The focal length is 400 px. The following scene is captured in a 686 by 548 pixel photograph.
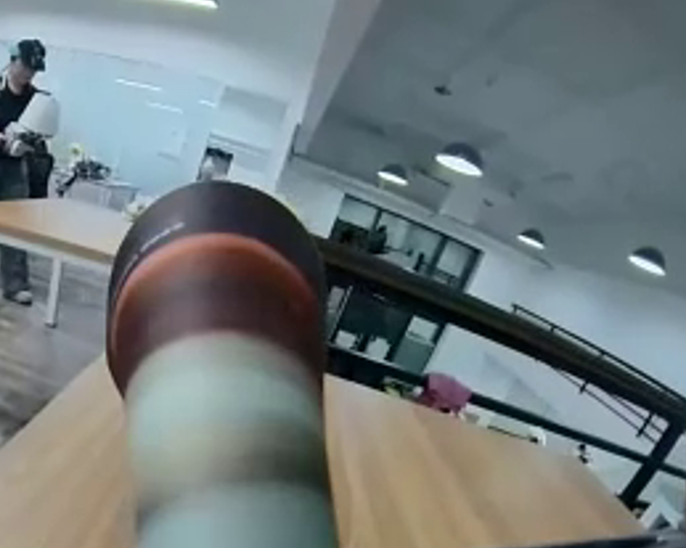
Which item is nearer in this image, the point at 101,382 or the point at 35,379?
the point at 101,382

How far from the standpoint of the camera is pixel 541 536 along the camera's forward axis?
1.733 ft

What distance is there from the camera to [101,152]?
4411 millimetres

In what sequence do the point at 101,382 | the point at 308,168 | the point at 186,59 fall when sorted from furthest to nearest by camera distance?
1. the point at 308,168
2. the point at 186,59
3. the point at 101,382

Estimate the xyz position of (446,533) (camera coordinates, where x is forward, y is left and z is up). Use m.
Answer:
(0.445, -0.146, -0.322)

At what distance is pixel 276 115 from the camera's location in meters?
5.01

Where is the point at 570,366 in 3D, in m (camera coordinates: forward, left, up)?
(1.041, -0.632, -0.231)

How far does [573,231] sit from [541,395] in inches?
103.73

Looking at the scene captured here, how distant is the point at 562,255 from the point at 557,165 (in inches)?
60.07

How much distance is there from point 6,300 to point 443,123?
228.16 inches

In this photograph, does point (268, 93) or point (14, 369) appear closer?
point (14, 369)

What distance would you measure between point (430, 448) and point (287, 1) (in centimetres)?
513.4

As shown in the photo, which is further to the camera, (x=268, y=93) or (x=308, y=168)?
(x=308, y=168)

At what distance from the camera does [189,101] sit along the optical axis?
462.2 cm

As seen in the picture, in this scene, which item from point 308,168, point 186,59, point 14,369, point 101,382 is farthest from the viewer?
point 308,168

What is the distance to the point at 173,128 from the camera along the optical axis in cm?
464.3

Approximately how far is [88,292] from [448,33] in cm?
408.8

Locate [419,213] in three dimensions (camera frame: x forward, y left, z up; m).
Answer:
(6.737, -1.265, 1.007)

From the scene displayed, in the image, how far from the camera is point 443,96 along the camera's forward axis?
5.16 metres

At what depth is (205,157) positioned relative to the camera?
4813 millimetres

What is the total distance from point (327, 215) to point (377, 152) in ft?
4.16

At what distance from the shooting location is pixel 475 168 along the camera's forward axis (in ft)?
13.77

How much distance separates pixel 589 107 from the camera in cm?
401.7
